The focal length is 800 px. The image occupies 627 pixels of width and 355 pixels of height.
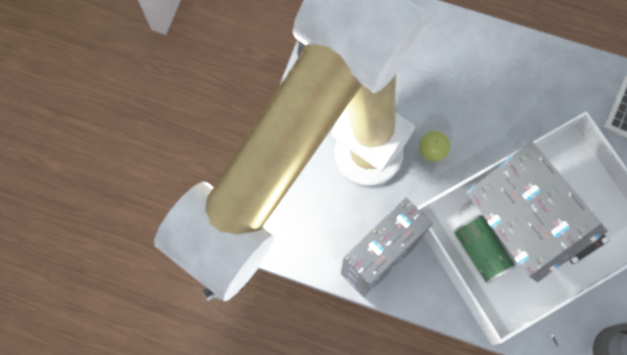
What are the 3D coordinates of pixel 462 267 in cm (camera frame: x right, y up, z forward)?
(29.9, -18.2, 161.9)

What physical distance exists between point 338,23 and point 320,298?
162.4cm

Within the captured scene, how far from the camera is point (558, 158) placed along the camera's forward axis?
1679 millimetres

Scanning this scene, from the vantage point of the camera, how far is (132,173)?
252.8 cm

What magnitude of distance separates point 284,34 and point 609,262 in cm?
139.4

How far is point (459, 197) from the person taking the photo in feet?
5.438

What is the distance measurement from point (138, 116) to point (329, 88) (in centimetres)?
175.9

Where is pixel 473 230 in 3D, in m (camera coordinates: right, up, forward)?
(0.306, -0.101, 1.541)

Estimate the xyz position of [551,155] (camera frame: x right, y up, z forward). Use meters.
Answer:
(0.493, 0.046, 1.681)

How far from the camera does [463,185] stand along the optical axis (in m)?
1.611

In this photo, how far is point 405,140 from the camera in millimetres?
1540

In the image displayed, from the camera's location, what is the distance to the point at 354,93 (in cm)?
94.5

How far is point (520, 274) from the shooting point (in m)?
1.615

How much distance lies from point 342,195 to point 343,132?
203 mm

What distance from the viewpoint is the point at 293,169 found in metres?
0.968

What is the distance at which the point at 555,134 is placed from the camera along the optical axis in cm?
165.6
